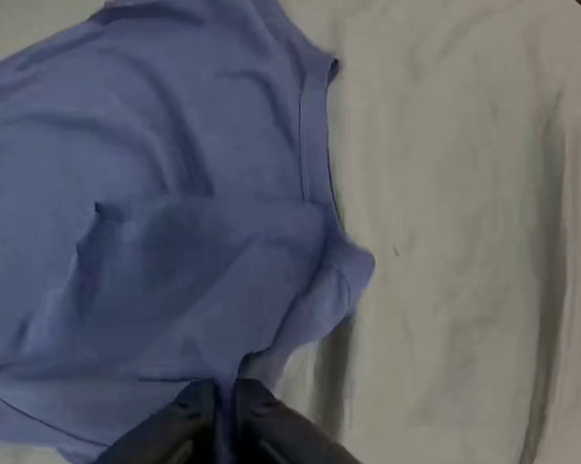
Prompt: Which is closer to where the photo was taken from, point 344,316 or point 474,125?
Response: point 344,316

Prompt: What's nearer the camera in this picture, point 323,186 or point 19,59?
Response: point 323,186

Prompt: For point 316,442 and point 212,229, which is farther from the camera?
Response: point 212,229

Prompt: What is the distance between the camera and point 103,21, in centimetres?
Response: 33.3

